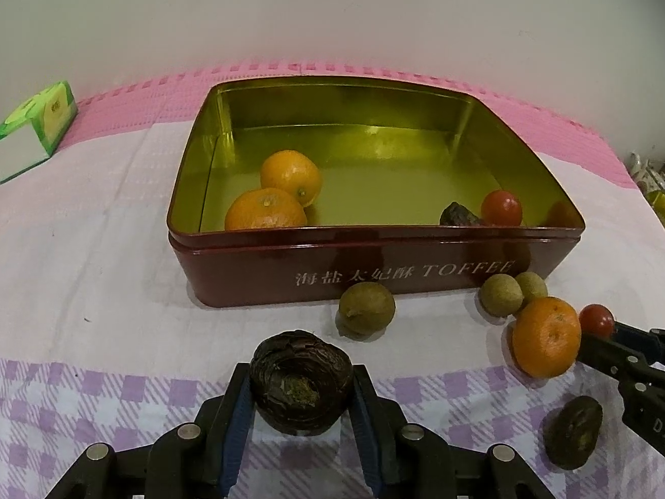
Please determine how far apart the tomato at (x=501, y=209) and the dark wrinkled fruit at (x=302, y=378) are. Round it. 6 in.
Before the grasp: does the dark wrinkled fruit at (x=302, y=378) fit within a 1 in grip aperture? No.
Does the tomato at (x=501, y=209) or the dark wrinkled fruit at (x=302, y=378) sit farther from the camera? The tomato.
